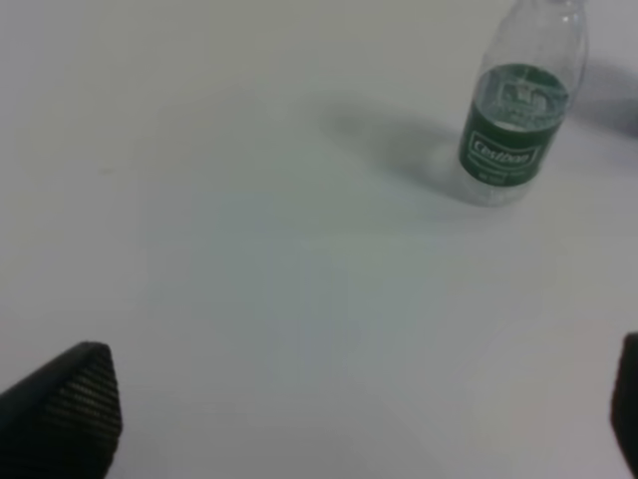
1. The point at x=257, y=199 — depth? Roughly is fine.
approx. 43 cm
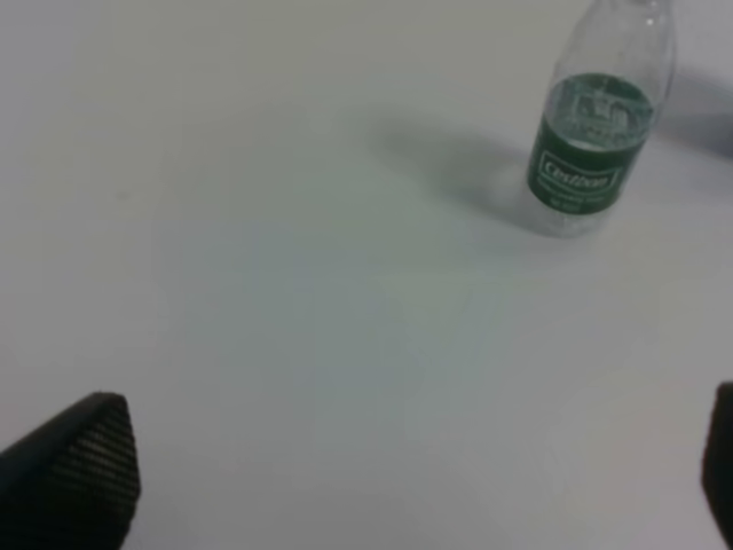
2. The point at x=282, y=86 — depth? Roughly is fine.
approx. 51 cm
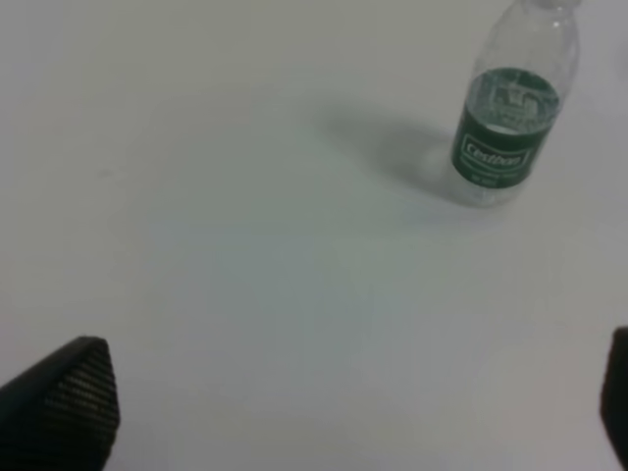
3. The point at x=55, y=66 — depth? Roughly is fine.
approx. 51 cm
